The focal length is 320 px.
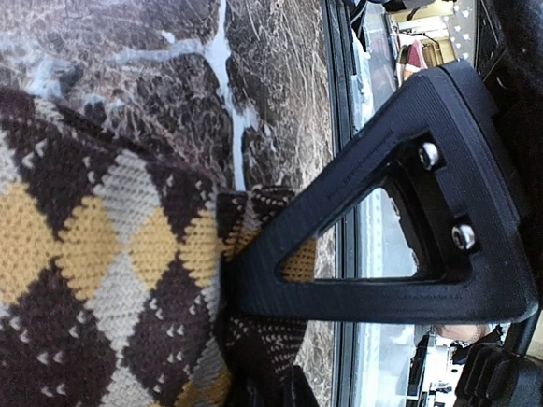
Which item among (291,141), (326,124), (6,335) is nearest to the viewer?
(6,335)

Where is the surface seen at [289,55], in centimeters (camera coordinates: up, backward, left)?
(7.7, -15.4, -0.9)

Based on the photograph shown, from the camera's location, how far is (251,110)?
12.0 cm

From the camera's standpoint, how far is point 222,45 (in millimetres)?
105

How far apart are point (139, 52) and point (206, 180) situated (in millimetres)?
41

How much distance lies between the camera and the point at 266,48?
0.134 m

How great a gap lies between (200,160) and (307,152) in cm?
8.1

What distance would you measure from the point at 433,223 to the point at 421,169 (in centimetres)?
1.5

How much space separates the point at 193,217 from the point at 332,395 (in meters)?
0.176

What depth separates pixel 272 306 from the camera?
0.082m

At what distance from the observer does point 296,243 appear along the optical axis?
0.083m

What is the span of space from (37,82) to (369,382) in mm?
304

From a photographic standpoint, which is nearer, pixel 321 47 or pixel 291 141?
pixel 291 141

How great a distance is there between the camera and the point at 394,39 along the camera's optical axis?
581 mm

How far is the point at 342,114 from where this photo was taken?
0.735 ft

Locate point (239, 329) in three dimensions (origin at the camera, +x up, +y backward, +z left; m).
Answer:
(-0.034, -0.082, 0.009)

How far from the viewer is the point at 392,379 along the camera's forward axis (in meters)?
0.374

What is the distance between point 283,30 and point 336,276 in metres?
0.145

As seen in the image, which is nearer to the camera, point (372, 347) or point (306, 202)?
point (306, 202)

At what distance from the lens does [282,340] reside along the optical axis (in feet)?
0.265

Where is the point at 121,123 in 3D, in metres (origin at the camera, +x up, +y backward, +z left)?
(0.019, -0.069, 0.036)

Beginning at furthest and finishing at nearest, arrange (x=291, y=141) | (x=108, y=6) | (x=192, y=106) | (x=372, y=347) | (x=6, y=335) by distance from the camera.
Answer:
1. (x=372, y=347)
2. (x=291, y=141)
3. (x=192, y=106)
4. (x=108, y=6)
5. (x=6, y=335)

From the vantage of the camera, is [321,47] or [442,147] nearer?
[442,147]
